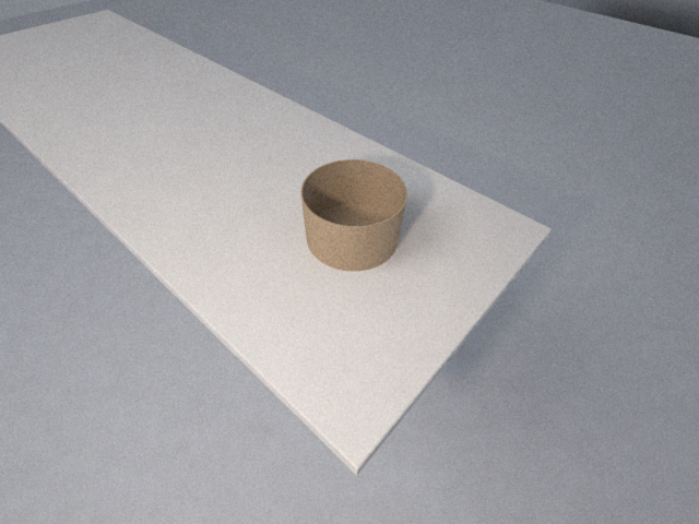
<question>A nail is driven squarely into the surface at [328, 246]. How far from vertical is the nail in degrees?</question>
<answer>~88 deg.</answer>
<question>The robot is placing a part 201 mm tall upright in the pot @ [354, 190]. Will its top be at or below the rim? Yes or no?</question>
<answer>No.</answer>
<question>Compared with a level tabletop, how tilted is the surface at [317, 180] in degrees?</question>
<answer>~89 deg.</answer>
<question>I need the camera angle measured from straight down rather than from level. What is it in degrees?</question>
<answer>~41 deg.</answer>
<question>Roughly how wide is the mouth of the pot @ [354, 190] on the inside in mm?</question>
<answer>~164 mm.</answer>
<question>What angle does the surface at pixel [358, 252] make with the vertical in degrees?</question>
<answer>~2 deg.</answer>
